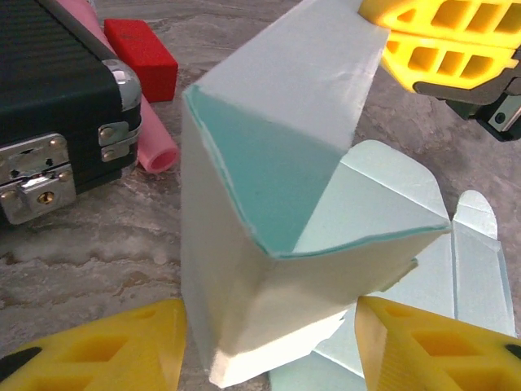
If the gripper must move away from the pink tube at (151,134), should it shift left or right in this view?
(A) left
(B) right
B

Which direction of camera yaw, right or left, would bring the black case at (48,89) closer to the middle of the image?
(A) right
(B) left
B

Viewing the camera frame through a mirror by mistake, on which side of the gripper would the pink tube at (151,134) seem to be, left or right?
(A) left
(B) right
B

